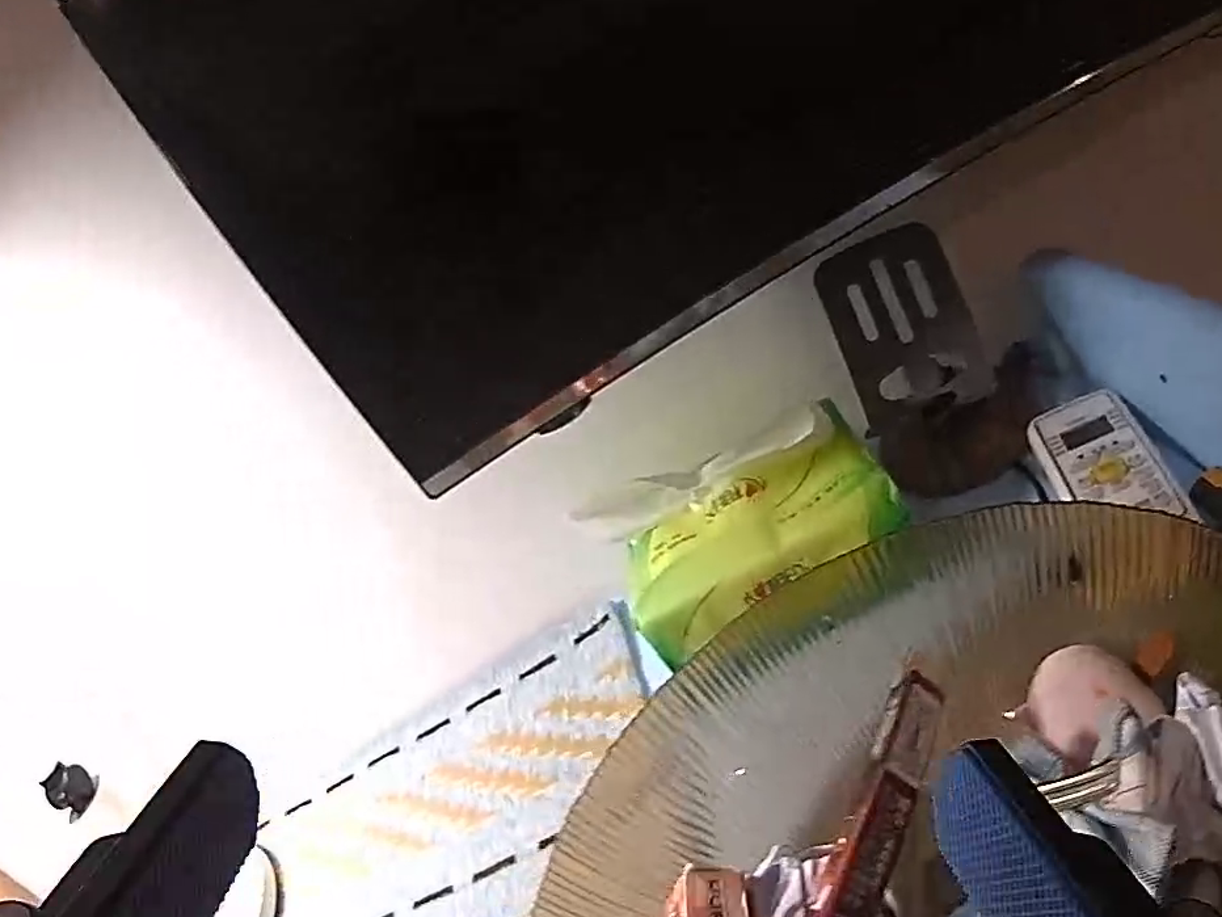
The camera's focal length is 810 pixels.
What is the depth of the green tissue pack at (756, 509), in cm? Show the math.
Real size ≈ 13.4 cm
Edges: (628, 590), (861, 443)
Apparent size = sqrt((861 - 628)^2 + (590 - 443)^2) = 275 px
Depth = focal length * real size / apparent size = 810 * 13.4 / 275 = 39.5 cm
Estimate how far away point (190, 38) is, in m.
0.24
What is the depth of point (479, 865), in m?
0.38
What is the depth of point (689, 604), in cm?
37.0
